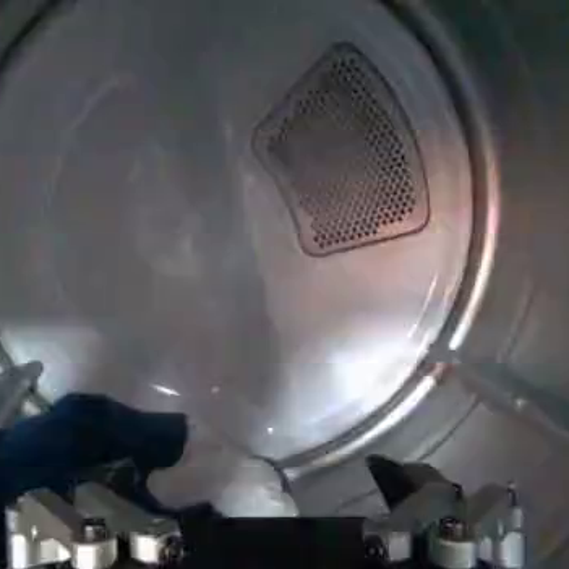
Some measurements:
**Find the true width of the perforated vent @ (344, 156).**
0.5 inches

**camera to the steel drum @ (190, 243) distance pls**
2.0 inches

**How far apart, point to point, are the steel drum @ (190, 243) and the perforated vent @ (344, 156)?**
0.6 inches

